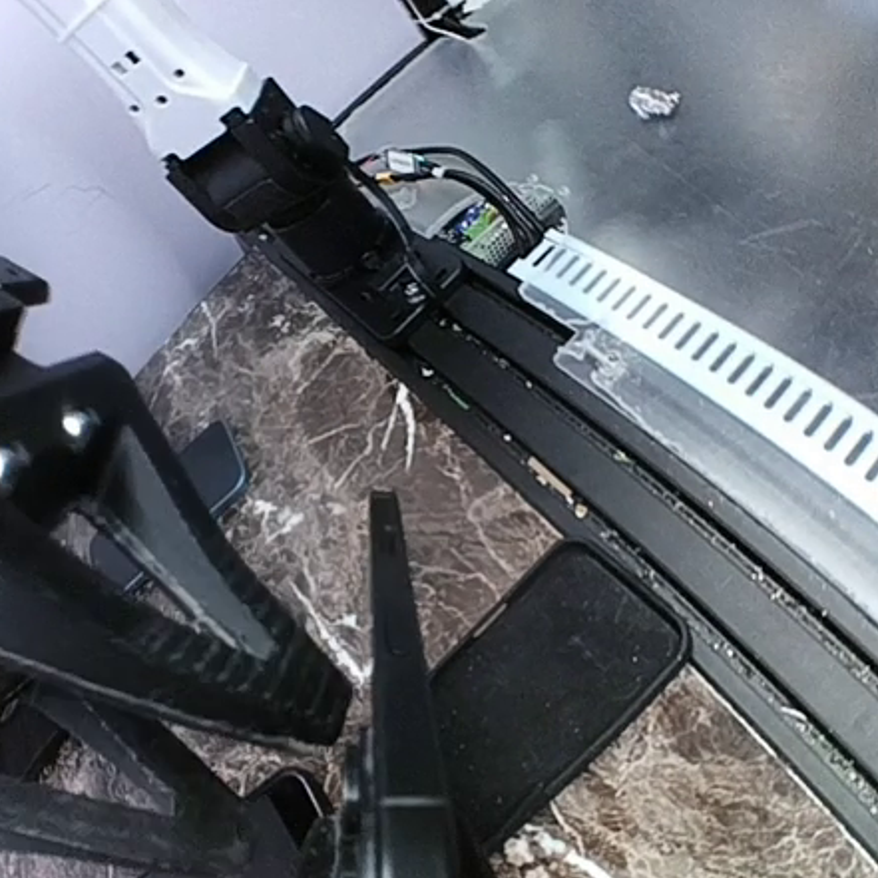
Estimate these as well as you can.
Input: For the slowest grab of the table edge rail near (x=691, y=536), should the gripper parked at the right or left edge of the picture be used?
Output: left
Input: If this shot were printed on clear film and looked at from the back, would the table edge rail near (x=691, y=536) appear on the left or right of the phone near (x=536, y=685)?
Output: left
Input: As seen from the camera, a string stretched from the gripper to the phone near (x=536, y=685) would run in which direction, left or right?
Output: right
